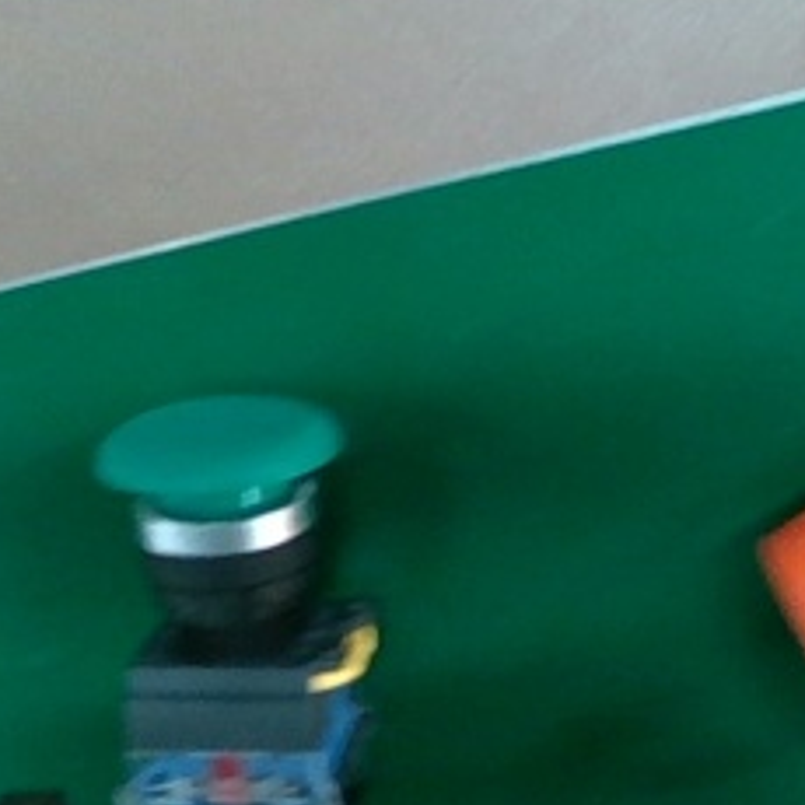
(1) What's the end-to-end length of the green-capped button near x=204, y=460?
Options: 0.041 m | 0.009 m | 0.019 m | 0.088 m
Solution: 0.041 m
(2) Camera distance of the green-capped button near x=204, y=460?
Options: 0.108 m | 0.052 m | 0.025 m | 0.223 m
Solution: 0.223 m
